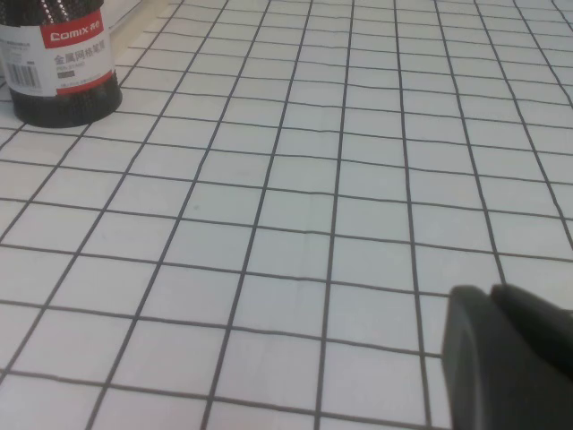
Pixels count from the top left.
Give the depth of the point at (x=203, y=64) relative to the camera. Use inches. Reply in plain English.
Roughly 19.9 in.

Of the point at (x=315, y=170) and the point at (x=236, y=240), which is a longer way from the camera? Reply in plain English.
The point at (x=315, y=170) is deeper.

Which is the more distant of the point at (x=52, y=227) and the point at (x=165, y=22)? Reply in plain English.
The point at (x=165, y=22) is more distant.

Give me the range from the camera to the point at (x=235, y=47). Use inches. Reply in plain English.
21.0 in, roughly.

